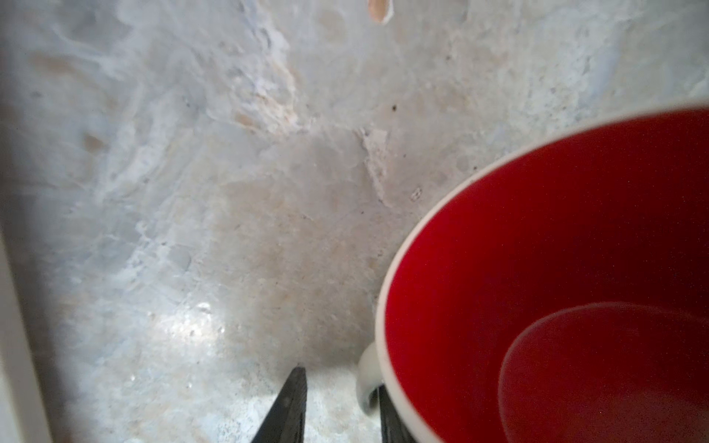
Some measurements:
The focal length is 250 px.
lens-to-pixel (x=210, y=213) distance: 8.1 cm
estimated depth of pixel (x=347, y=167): 8.6 cm
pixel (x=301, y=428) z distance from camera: 8.0 cm
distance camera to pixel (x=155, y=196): 7.7 cm
